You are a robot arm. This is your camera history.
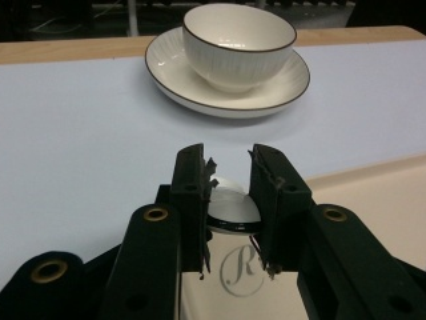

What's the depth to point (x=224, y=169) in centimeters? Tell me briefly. About 25.5 centimeters from the camera.
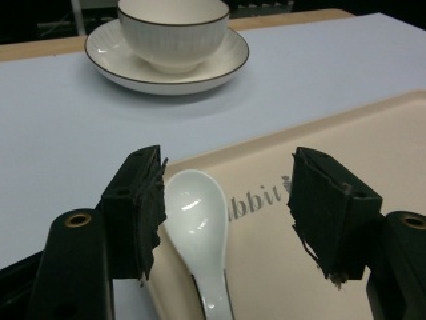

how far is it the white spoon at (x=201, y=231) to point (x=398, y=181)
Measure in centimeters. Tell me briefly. Somewhere around 17.4 centimeters.
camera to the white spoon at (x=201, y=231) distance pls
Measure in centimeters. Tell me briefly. That's 18.7 centimeters.
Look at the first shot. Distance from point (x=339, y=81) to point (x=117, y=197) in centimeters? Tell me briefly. 31.3 centimeters
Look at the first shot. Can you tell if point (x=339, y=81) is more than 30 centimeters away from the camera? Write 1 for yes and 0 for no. 1
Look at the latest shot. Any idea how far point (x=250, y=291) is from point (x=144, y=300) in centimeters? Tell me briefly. Just about 6.1 centimeters.
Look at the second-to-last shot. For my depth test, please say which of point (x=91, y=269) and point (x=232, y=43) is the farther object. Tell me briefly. The farther one is point (x=232, y=43).
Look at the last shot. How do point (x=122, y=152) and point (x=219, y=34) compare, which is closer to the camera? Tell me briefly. Should be point (x=122, y=152).
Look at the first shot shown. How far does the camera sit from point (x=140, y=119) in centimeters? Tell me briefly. I'd estimate 28.5 centimeters.
